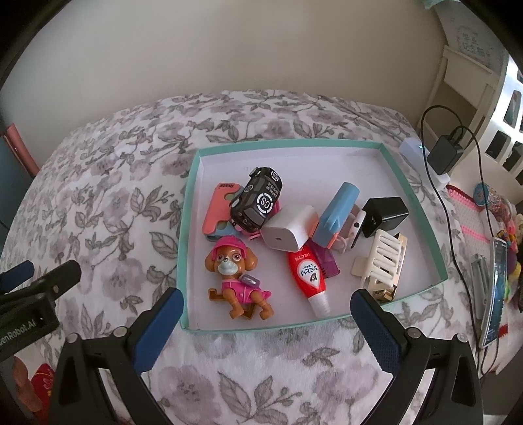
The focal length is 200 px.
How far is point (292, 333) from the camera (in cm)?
17.2
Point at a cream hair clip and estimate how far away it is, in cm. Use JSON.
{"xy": [382, 262], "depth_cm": 15.5}
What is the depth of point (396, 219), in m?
0.189
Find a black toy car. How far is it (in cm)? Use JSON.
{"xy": [257, 199], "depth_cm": 17.5}
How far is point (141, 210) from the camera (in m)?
0.248
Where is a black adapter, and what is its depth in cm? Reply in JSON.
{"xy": [386, 216], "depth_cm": 18.2}
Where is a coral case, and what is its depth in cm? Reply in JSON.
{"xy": [217, 209], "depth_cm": 21.5}
